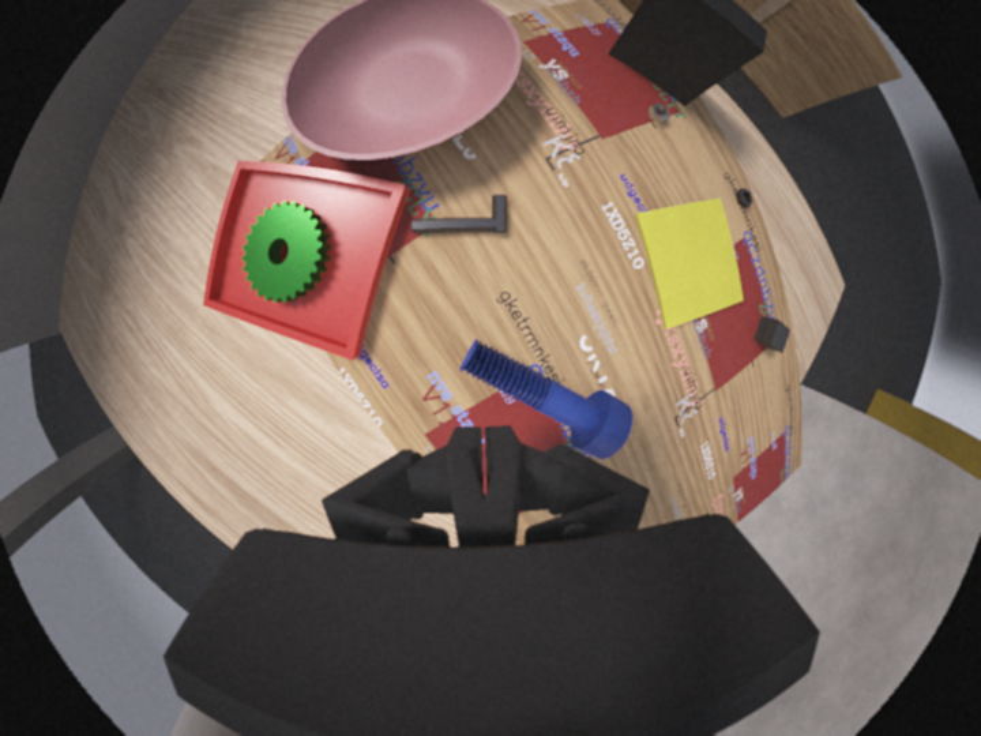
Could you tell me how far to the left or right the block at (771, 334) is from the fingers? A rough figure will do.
21 cm to the right
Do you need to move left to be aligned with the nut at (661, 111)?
no
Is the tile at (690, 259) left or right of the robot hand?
right
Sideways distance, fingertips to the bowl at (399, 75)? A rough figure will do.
5 cm to the left
